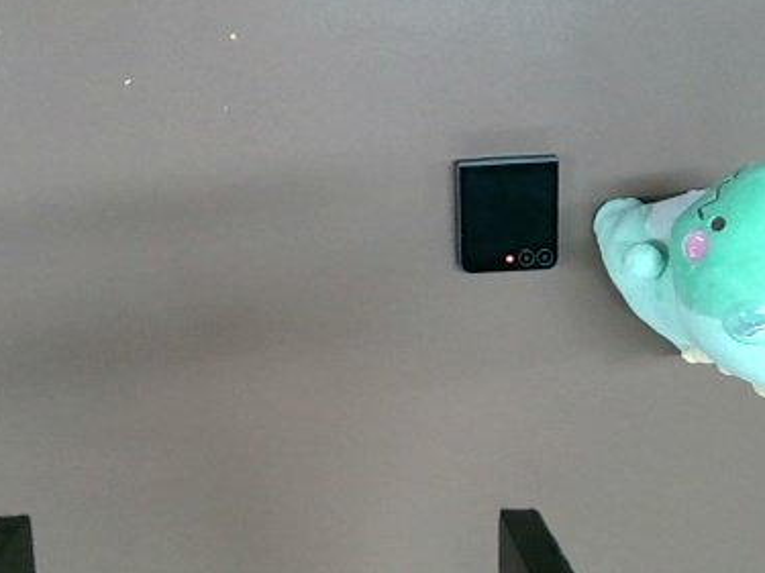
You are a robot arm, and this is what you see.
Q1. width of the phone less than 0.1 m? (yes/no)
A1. Yes

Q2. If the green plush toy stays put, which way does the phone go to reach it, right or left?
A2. Right

